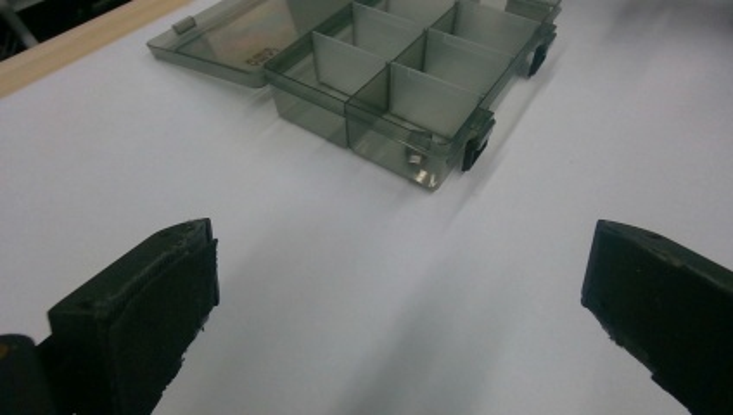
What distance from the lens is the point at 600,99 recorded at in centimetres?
28.0

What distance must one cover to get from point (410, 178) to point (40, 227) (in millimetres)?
220

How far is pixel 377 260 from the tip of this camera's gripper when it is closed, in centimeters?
9.4

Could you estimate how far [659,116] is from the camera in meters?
0.268

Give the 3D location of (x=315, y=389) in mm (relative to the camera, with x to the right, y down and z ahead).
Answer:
(-23, 82, 168)

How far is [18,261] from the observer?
0.206 meters

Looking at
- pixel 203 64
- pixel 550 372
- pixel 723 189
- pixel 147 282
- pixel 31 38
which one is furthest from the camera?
pixel 31 38

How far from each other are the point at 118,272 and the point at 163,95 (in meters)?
0.265

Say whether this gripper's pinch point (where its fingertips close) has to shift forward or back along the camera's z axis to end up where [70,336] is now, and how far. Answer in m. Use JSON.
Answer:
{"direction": "back", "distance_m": 0.061}

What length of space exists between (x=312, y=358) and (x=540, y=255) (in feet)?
0.435

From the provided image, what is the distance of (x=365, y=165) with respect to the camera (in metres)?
0.243

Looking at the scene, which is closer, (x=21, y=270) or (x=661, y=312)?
(x=661, y=312)

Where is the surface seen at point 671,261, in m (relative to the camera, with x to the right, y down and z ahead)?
(0.057, 0.010, 0.069)

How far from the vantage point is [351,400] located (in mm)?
166

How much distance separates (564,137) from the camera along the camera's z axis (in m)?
0.257

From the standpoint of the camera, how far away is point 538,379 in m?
0.170

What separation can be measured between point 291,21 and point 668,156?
315 mm

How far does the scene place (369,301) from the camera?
191mm

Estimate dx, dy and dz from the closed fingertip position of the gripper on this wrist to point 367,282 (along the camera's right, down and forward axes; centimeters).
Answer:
(-0.9, 3.2, 8.4)

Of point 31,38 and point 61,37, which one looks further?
point 31,38

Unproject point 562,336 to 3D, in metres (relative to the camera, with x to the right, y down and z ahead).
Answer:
(0.095, 0.062, 0.181)

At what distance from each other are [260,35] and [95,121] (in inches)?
5.80

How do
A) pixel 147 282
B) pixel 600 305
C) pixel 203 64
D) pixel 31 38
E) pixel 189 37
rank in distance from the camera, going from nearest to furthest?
1. pixel 147 282
2. pixel 600 305
3. pixel 203 64
4. pixel 189 37
5. pixel 31 38

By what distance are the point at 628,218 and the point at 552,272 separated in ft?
0.211

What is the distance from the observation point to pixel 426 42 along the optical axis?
265mm

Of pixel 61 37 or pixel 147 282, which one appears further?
pixel 61 37

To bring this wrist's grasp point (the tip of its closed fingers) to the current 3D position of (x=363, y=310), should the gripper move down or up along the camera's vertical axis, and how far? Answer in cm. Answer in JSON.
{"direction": "down", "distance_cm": 4.4}
